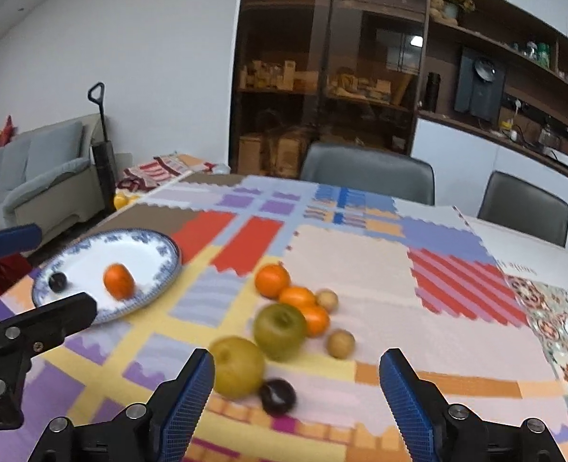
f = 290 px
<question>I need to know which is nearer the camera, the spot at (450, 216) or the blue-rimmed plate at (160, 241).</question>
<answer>Weighing the spot at (450, 216) against the blue-rimmed plate at (160, 241) for camera distance, the nearer is the blue-rimmed plate at (160, 241).</answer>
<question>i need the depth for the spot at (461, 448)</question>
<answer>The distance between the lens and the spot at (461, 448) is 4.7 cm.</answer>
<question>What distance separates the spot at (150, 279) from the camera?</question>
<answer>The camera is separated from the spot at (150, 279) by 32.6 cm.</answer>
